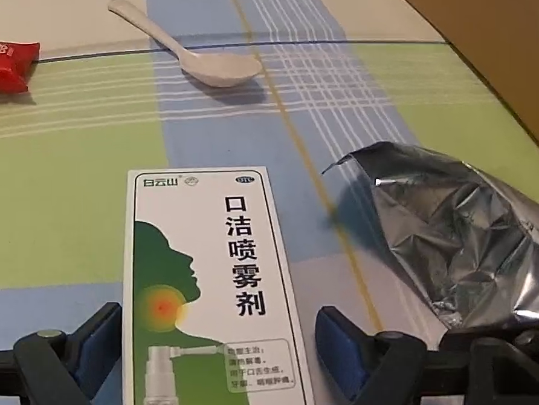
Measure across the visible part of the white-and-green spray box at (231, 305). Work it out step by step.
Real size: about 5.4 cm
Opposite edges: (123, 306), (296, 305)
Size in pixels = sqrt((296 - 123)^2 + (306 - 305)^2) = 173 px
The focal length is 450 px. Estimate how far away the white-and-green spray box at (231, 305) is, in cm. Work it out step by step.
Distance = focal length * real size / size in pixels = 450 * 5.4 / 173 = 14.0 cm
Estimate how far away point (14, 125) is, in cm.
23.5
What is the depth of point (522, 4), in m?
0.239
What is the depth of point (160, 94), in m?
0.259
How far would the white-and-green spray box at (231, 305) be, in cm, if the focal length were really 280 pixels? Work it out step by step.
Distance = focal length * real size / size in pixels = 280 * 5.4 / 173 = 8.7 cm
